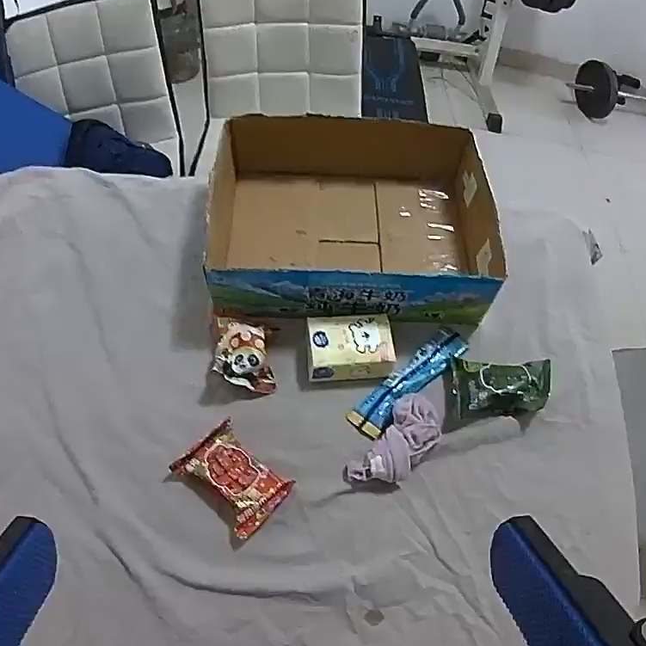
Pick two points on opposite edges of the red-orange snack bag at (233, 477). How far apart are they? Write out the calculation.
Real size ~ 10.4 cm
Edge pixels: (198, 443), (270, 514)
Apparent size = sqrt((270 - 198)**2 + (514 - 443)**2) = 101 px
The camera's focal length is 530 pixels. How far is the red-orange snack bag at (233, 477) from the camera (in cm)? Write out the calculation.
Depth = focal length * real size / apparent size = 530 * 10.4 / 101 = 54.6 cm
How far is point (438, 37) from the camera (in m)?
1.919
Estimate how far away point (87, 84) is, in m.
1.052
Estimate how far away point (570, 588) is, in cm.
8.6
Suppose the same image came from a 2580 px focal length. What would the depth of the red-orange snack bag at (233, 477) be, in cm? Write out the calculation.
Depth = focal length * real size / apparent size = 2580 * 10.4 / 101 = 265.7 cm
